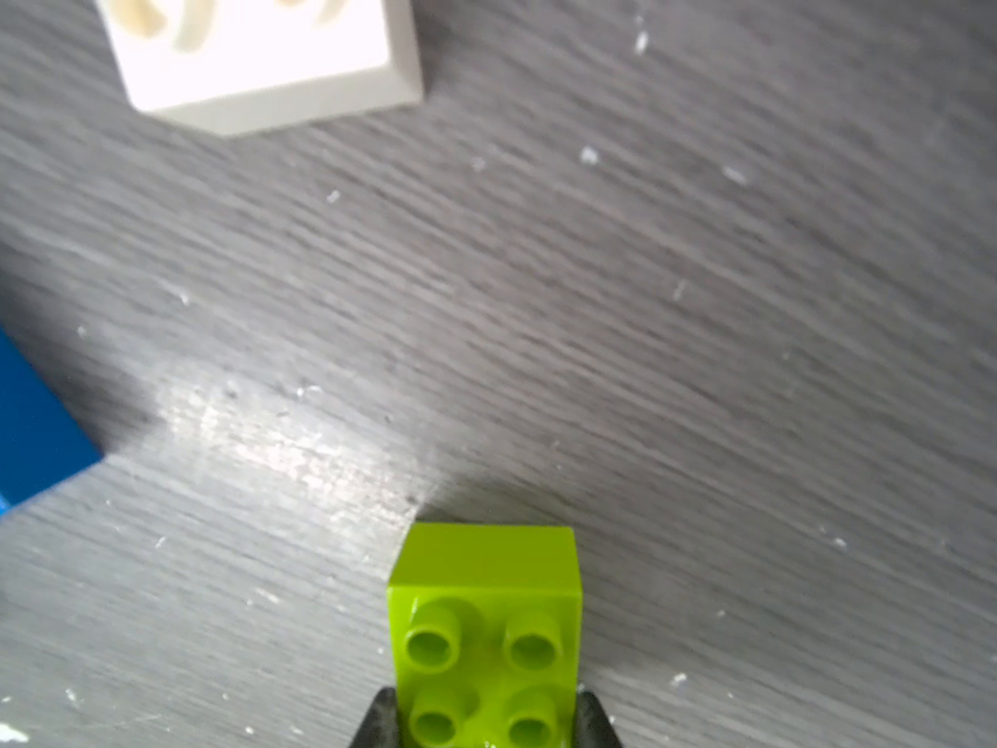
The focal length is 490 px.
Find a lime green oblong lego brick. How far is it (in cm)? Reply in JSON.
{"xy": [482, 583], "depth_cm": 7.7}
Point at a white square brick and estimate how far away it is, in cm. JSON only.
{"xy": [232, 67], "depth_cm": 5.6}
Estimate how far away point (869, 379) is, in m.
0.080
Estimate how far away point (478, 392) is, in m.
0.085
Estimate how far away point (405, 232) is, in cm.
7.7
